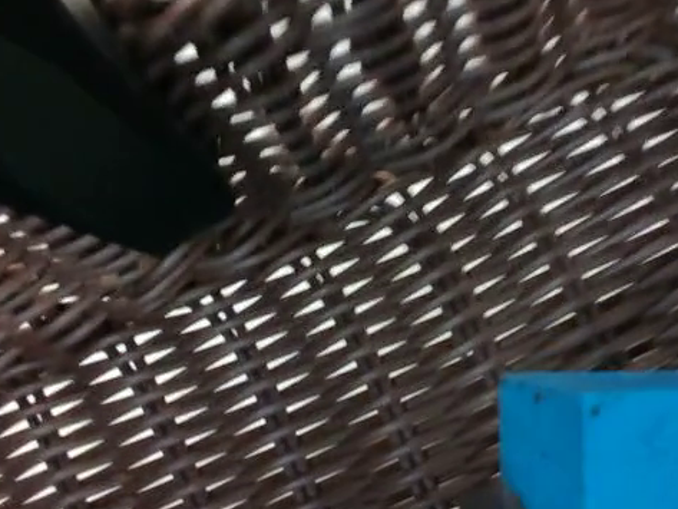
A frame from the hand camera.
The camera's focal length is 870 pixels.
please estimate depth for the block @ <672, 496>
8 cm
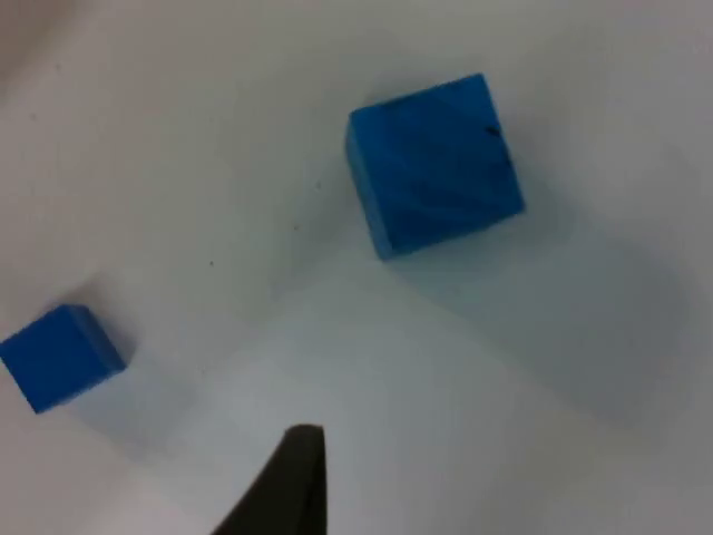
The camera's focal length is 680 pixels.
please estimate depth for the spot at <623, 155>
29 cm
